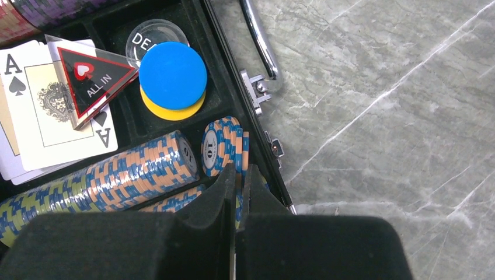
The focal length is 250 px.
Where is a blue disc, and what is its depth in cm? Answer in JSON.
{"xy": [173, 74], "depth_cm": 18.7}
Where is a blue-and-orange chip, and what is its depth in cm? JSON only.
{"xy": [239, 153], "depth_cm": 13.7}
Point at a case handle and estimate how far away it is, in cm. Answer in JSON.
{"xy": [262, 41], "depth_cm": 20.3}
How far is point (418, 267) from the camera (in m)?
0.219
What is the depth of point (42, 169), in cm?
18.6
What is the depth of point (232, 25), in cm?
21.2
